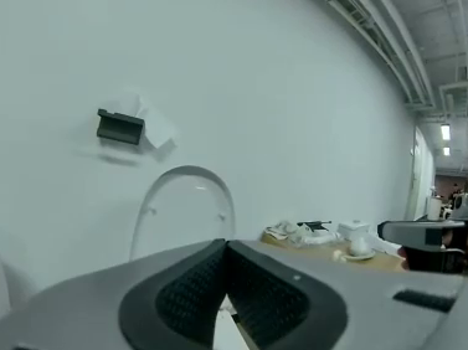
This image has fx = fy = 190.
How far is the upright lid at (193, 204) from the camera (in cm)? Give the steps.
Physical span ≈ 35.0 cm
Edge pixels: (137, 217), (230, 196)
Apparent span = √((230 - 137)² + (217 - 196)²) = 95 px
Depth = focal length × physical span / apparent span = 190 × 35.0 / 95 = 70.0 cm
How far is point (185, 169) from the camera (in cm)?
66.4
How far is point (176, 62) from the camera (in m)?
0.81
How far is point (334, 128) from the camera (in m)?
1.37
